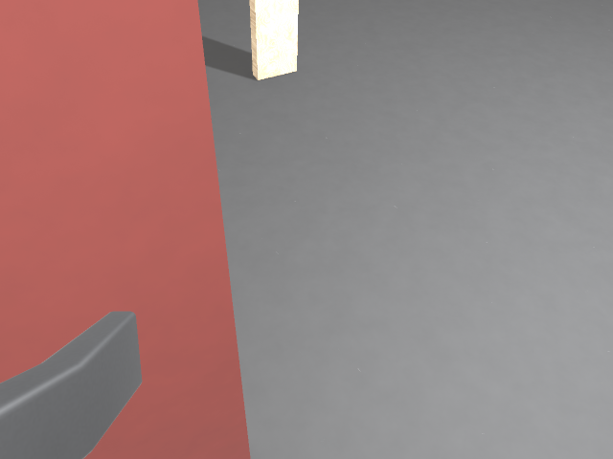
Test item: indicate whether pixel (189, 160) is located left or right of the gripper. left
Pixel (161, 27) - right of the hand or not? No.
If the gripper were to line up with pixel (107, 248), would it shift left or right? left
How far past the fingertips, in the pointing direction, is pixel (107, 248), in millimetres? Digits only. 318
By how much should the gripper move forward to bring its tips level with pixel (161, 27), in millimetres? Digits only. 255
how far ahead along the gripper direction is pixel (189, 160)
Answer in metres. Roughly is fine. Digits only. 0.32
